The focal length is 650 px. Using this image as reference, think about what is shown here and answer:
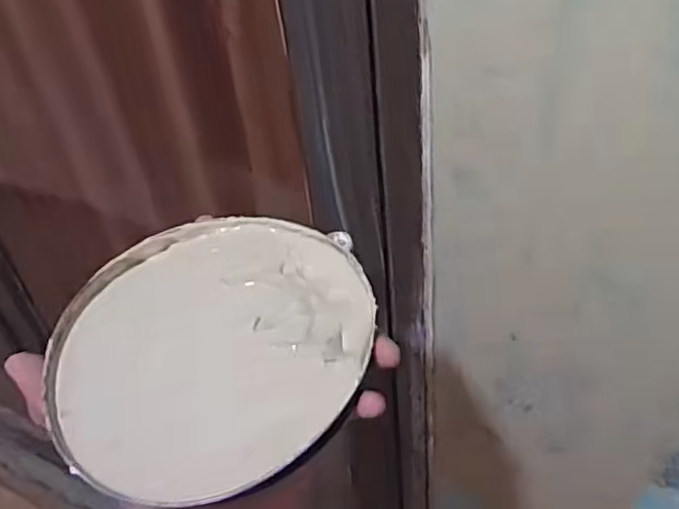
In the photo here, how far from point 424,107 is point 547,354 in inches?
8.95

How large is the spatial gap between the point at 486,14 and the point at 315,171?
206 mm

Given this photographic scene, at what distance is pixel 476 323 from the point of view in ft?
1.754

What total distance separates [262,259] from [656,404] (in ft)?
1.110

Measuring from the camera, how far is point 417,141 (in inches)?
17.79

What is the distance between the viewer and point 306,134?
0.505m

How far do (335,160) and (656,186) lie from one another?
0.237 meters

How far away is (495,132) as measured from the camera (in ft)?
1.345

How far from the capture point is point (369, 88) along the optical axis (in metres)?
0.452

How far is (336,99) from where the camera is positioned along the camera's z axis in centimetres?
47.0

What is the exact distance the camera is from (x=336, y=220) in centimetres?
54.9

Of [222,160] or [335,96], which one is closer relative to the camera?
[335,96]

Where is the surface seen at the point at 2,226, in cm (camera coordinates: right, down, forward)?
(-50.3, -4.3, 99.5)

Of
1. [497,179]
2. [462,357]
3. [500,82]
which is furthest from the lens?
[462,357]

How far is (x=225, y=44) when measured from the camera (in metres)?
0.830

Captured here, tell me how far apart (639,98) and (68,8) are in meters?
0.819

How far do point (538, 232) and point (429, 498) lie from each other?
423 millimetres

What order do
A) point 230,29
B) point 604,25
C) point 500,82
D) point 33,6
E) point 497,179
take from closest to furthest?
1. point 604,25
2. point 500,82
3. point 497,179
4. point 230,29
5. point 33,6

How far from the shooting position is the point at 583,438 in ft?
1.815

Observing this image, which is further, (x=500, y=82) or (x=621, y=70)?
(x=500, y=82)

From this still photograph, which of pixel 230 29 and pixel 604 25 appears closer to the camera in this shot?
pixel 604 25

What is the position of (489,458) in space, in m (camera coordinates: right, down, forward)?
(0.151, 0.203, 0.647)

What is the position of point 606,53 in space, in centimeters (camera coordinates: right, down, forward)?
(14.7, -11.0, 34.4)
